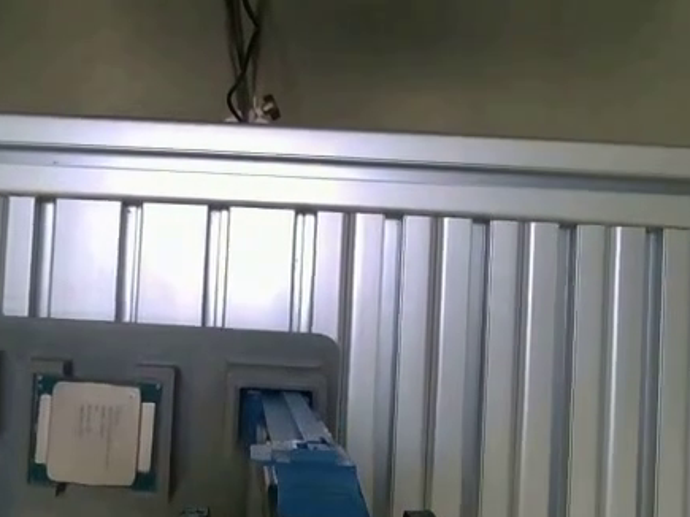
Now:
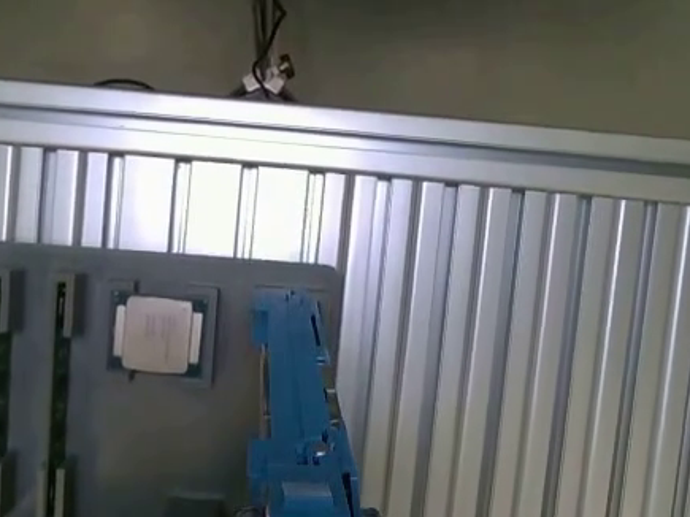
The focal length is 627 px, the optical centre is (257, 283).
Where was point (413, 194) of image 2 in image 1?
[432, 235]
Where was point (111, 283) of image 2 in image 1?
[35, 363]
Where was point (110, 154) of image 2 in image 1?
[38, 198]
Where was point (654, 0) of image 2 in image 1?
[650, 34]
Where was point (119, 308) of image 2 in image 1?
[43, 398]
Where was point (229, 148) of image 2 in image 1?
[190, 185]
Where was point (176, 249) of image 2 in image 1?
[127, 317]
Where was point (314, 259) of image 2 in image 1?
[308, 326]
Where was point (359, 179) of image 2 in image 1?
[361, 219]
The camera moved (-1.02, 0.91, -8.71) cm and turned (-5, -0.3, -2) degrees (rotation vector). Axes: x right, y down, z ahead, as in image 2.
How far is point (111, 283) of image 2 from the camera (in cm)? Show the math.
In image 1: (35, 363)
Lens distortion: small
Without the rotation = (35, 363) rotated by (5, 0.3, 2) degrees = (38, 300)
Parallax in x = 38 - 111 = -73 px
Pixels from centre = 38 - 257 = -219 px
Depth = (focal length · move right - pixels from centre · move ahead) / parallax = (627 · (-1.02) - (-219) · (-8.71)) / (-73) = (-639.54 - 1907.49) / (-73) = -2547.03 / (-73) = 34.9 cm
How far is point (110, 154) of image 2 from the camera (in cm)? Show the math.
In image 1: (38, 198)
Lens distortion: small
Without the rotation = (38, 198) rotated by (5, 0.3, 2) degrees = (42, 134)
Parallax in x = 42 - 110 = -68 px
Pixels from centre = 42 - 257 = -215 px
Depth = (focal length · move right - pixels from centre · move ahead) / parallax = (627 · (-1.02) - (-215) · (-8.71)) / (-68) = (-639.54 - 1872.65) / (-68) = -2512.19 / (-68) = 36.9 cm
